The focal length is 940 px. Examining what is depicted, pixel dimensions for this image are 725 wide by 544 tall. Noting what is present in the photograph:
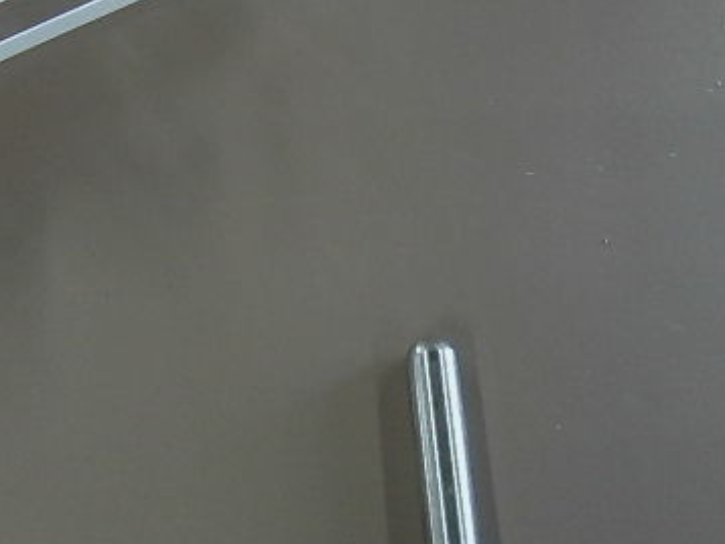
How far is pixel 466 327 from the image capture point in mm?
451

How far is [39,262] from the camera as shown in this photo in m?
0.44

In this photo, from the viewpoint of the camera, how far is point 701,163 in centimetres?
48.0

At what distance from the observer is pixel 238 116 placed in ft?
1.54

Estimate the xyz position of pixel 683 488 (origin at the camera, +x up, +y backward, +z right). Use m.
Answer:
(-0.100, -0.440, 0.149)

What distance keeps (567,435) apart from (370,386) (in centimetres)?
9.5

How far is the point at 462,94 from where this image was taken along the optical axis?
47.9 centimetres

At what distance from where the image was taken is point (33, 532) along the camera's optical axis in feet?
1.36

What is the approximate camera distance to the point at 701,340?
45.8 centimetres

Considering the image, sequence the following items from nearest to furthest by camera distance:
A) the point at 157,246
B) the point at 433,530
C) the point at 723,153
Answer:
1. the point at 433,530
2. the point at 157,246
3. the point at 723,153

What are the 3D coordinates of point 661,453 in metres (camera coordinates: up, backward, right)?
(-0.085, -0.443, 0.139)

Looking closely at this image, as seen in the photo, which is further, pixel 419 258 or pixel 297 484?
pixel 419 258

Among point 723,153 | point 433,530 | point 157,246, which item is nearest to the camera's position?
point 433,530

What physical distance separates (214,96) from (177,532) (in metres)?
0.21

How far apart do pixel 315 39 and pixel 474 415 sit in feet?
0.67

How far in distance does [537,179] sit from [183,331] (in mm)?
188

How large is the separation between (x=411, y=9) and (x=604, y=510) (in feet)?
0.87

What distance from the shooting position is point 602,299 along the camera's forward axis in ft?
1.50

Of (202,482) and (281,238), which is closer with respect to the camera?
(202,482)

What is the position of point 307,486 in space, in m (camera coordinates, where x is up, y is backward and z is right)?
(-0.097, -0.428, -0.025)

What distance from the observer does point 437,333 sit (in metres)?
0.45

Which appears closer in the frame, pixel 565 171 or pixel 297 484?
pixel 297 484

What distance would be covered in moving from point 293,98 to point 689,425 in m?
0.25
